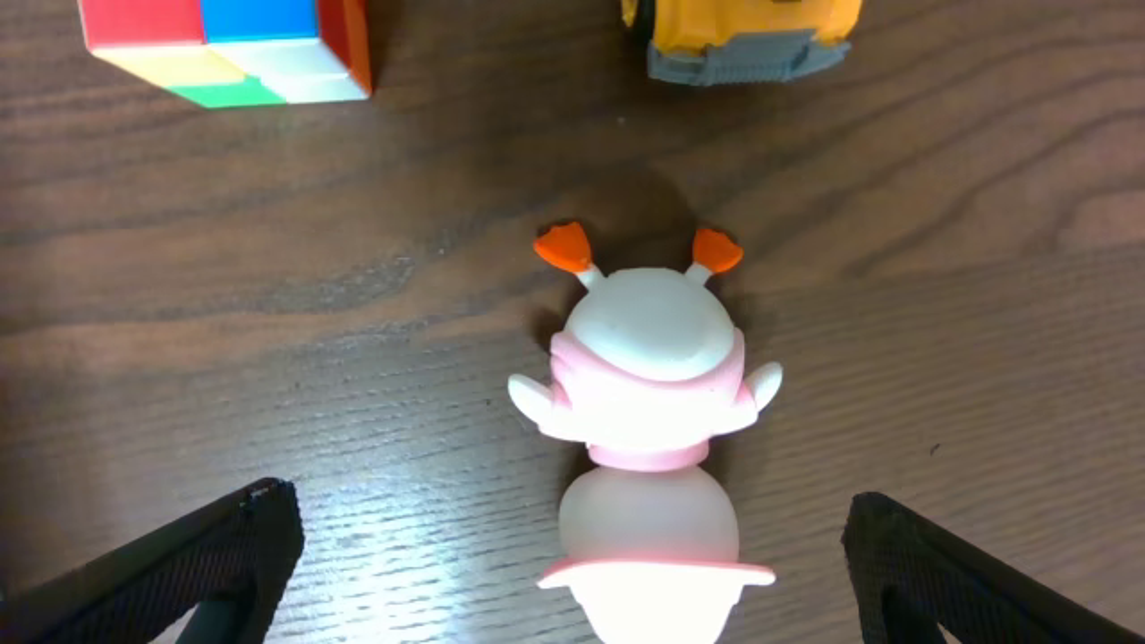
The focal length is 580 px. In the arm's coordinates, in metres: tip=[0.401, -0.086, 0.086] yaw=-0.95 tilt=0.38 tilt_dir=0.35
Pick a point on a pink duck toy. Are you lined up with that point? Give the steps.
Pink duck toy: at (650, 392)
Going straight down, the gripper lands at: (542, 428)
Offset right in the picture ≈ 0.027 m
Offset up in the picture ≈ 0.013 m
Picture right, in the arm's axes = (cos(yaw), sin(yaw)) = (cos(-0.95), sin(-0.95)) = (0.582, -0.813)
Picture up, in the arm's axes = (-sin(yaw), cos(yaw)) = (0.813, 0.582)
Move = offset right × picture right + offset up × picture up = 0.027 × (0.582, -0.813) + 0.013 × (0.813, 0.582) = (0.026, -0.014) m
Target = tip + move = (0.401, -0.086) + (0.026, -0.014) = (0.427, -0.100) m
Distance to move = √(0.026² + (-0.014)²) = 0.030 m
Lined up (within 0.02 m)? 0.030 ≥ 0.02, so no
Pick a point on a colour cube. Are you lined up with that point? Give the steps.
Colour cube: at (233, 52)
Going straight down, the gripper lands at: (542, 428)
Offset right in the picture ≈ -0.071 m
Offset up in the picture ≈ 0.093 m
Picture right, in the arm's axes = (cos(yaw), sin(yaw)) = (cos(-0.95), sin(-0.95)) = (0.582, -0.813)
Picture up, in the arm's axes = (-sin(yaw), cos(yaw)) = (0.813, 0.582)
Move = offset right × picture right + offset up × picture up = -0.071 × (0.582, -0.813) + 0.093 × (0.813, 0.582) = (0.034, 0.112) m
Target = tip + move = (0.401, -0.086) + (0.034, 0.112) = (0.435, 0.026) m
Distance to move = √(0.034² + 0.112²) = 0.117 m
Lined up (within 0.02 m)? 0.117 ≥ 0.02, so no
